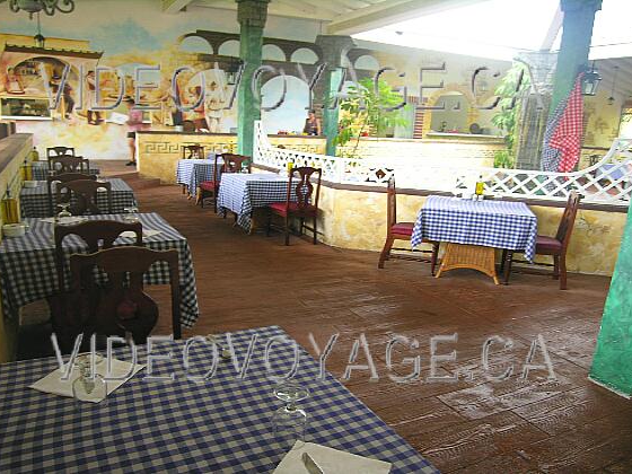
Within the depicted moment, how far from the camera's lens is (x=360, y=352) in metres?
3.57

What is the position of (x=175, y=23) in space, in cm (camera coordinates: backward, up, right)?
(-1208, 499, -328)

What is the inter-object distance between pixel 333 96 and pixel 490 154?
565cm

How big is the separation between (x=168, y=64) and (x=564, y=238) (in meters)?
9.99

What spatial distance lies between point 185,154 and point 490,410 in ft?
31.3

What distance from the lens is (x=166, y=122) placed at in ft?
40.7

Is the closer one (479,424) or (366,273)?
(479,424)

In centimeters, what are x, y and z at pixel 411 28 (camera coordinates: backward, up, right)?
(-1307, 524, 240)

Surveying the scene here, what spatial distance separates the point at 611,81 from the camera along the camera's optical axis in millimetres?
16212

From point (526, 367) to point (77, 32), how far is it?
11442mm

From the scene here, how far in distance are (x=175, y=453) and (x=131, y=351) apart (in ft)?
1.98

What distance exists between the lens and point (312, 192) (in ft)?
22.1

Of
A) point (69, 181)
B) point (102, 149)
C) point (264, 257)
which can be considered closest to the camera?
point (69, 181)

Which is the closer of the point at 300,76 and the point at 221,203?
the point at 221,203

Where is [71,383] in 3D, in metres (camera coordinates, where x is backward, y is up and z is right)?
(-1.50, -0.42, -0.71)

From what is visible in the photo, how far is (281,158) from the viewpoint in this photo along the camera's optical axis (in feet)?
27.1

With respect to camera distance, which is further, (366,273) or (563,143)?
(563,143)

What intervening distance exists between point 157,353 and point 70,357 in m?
0.27

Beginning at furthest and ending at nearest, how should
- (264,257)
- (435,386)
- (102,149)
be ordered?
(102,149) → (264,257) → (435,386)

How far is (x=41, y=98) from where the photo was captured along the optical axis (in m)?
11.1

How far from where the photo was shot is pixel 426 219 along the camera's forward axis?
5255 mm

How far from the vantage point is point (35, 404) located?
139 cm

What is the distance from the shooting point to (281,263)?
566 cm
